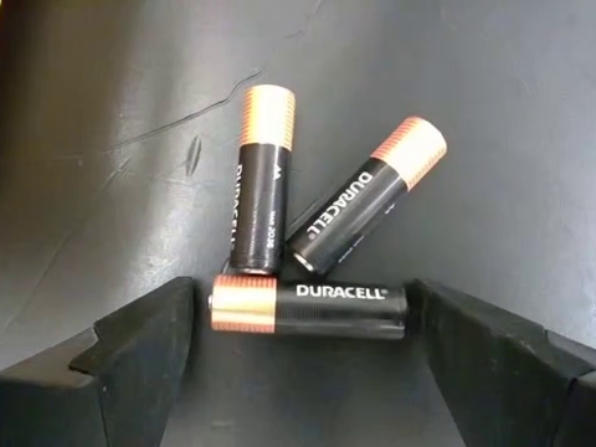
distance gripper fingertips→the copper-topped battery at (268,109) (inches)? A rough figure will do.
About 2 in.
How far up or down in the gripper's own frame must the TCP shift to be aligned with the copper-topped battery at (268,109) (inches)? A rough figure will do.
2 in up.
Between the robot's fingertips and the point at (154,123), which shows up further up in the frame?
The point at (154,123).
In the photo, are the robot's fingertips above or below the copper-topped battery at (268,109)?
Below.
